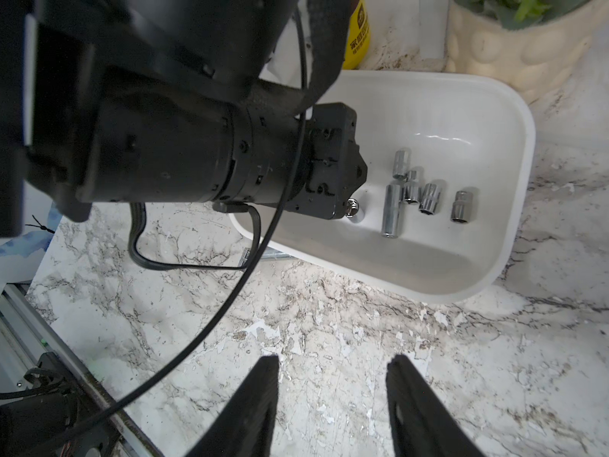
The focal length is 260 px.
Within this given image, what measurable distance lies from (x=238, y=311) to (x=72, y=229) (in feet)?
1.272

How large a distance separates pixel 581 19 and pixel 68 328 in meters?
0.664

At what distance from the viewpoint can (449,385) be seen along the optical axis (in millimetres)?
206

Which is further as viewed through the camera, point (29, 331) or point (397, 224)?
point (29, 331)

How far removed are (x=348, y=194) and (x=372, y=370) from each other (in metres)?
0.165

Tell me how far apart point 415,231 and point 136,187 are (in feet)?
0.719

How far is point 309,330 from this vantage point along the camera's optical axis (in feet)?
0.875

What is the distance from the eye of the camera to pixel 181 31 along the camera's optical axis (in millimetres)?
67

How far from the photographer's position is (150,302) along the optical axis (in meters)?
0.371

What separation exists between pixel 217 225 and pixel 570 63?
36.9cm

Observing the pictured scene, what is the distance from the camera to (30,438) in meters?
0.333

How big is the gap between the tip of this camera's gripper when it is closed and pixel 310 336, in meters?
0.178

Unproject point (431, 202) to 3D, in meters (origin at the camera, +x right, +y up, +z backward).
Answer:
(0.117, 0.023, -0.226)

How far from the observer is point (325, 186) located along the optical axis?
0.151 meters

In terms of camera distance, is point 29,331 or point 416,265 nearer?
point 416,265

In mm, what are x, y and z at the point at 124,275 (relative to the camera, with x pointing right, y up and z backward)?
(-267, -65, -406)

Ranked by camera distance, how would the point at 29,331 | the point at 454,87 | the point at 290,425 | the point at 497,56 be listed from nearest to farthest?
the point at 497,56 → the point at 454,87 → the point at 290,425 → the point at 29,331

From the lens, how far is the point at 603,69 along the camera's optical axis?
0.617 feet

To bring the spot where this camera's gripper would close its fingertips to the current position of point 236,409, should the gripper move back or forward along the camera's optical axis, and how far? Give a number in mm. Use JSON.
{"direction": "back", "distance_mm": 23}

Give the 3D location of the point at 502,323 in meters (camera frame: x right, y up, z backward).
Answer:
(0.163, -0.072, -0.198)

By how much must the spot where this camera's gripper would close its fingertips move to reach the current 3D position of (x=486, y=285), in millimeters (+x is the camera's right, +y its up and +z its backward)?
(108, 17, -59)

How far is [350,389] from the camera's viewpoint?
0.238 m

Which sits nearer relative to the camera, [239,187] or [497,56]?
[239,187]

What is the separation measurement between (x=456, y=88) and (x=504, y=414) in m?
0.240

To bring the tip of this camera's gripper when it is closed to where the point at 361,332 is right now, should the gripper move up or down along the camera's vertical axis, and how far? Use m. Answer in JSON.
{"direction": "down", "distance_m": 0.043}

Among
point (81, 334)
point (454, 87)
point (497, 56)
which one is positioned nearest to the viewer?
point (497, 56)

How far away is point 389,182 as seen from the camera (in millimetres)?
257
